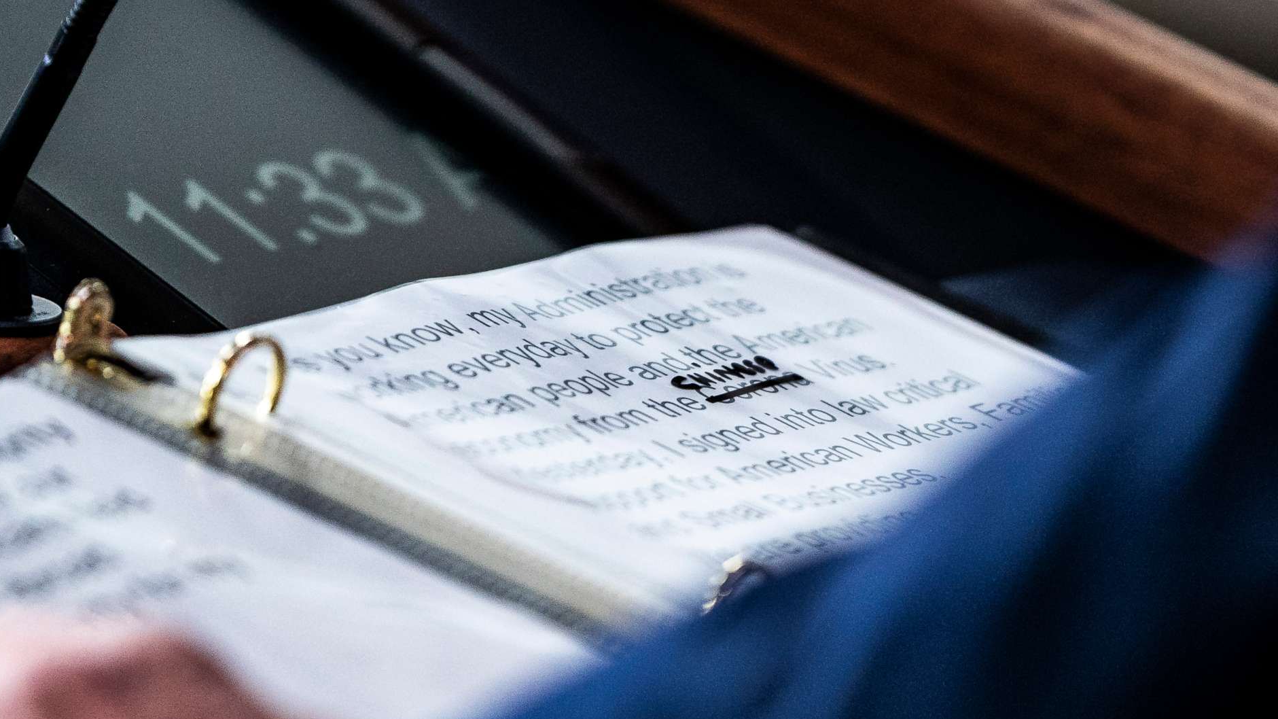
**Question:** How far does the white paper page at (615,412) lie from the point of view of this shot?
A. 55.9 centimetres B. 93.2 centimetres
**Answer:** B.

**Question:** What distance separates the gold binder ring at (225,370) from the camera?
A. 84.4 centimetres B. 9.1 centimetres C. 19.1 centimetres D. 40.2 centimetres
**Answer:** A.

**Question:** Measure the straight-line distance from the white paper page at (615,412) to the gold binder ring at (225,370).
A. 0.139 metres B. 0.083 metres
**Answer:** A.

